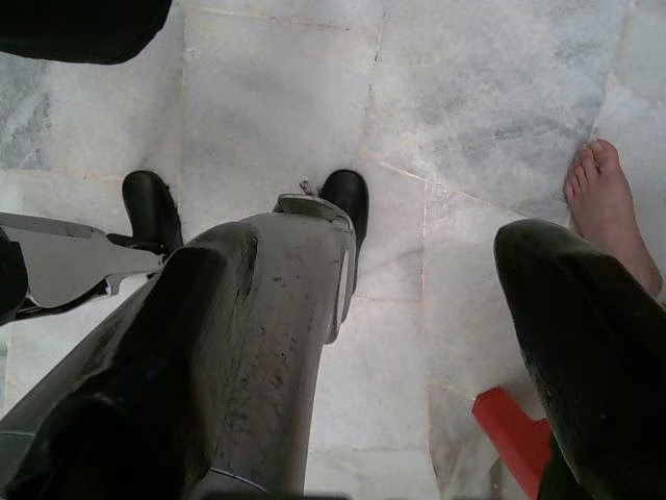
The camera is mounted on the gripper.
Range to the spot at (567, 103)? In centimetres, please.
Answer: 59.4 centimeters
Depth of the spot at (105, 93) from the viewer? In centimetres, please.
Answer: 60.4 centimeters
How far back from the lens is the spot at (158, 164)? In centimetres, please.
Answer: 61.3 centimeters
